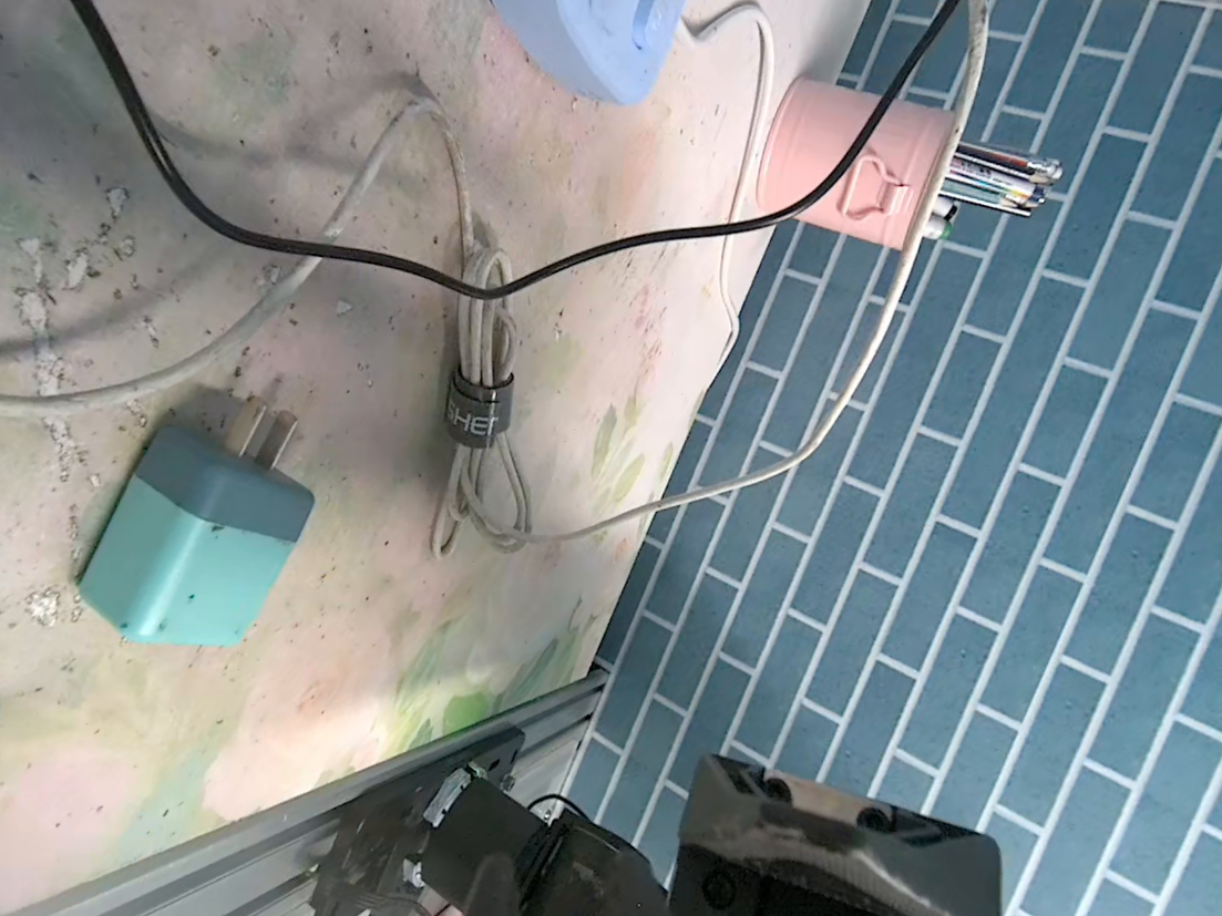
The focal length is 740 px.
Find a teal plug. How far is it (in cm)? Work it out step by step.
Pixel: (206, 524)
Edge pixels: (126, 484), (283, 565)
Apparent span = √((283 − 126)² + (565 − 484)²) = 177 px
Actual span ≈ 4.3 cm
Depth = focal length × actual span ÷ apparent span = 740 × 4.3 ÷ 177 = 18.0 cm
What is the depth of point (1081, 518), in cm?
59.4
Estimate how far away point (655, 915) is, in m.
0.080
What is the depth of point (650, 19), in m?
0.255
